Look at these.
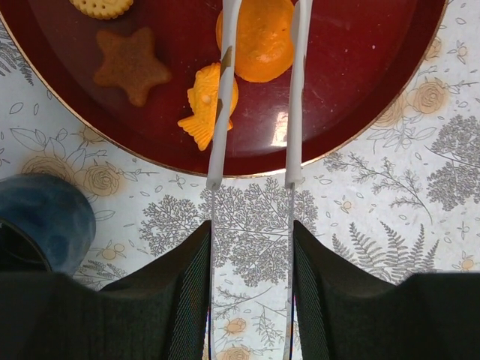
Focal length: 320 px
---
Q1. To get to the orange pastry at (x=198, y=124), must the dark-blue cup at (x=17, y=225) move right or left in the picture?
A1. Right

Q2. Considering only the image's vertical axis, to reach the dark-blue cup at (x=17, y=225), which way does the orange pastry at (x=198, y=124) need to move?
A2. Down

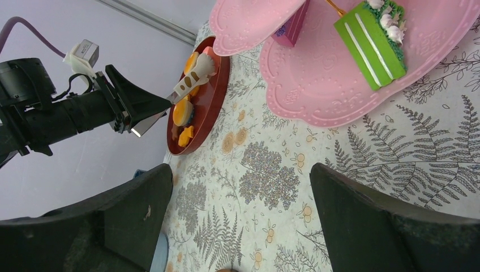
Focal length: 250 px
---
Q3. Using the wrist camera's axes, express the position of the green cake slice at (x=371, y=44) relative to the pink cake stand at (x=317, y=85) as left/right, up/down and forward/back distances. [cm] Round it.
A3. 2 centimetres right; 2 centimetres up; 8 centimetres back

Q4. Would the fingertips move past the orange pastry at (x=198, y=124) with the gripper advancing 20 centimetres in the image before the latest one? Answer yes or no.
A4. Yes

